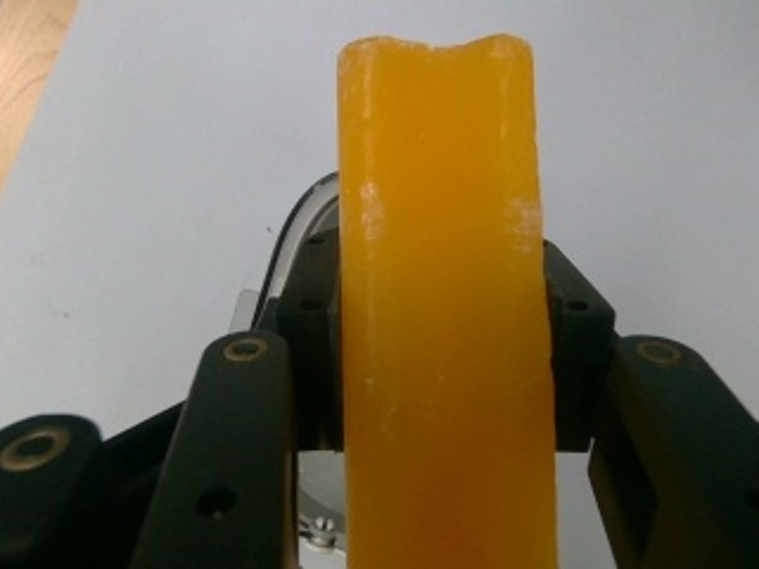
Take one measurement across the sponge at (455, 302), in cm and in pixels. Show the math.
Real size ~ 3.2 cm
Opposite edges: (342, 305), (546, 301)
Apparent size = sqrt((546 - 342)**2 + (305 - 301)**2) = 204 px
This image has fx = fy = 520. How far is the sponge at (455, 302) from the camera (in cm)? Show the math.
Depth = focal length * real size / apparent size = 520 * 3.2 / 204 = 8.2 cm
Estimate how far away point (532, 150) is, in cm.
8.5
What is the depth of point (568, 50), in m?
0.229
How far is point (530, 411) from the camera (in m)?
0.079
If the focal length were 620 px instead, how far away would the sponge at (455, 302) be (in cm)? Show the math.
Depth = focal length * real size / apparent size = 620 * 3.2 / 204 = 9.7 cm
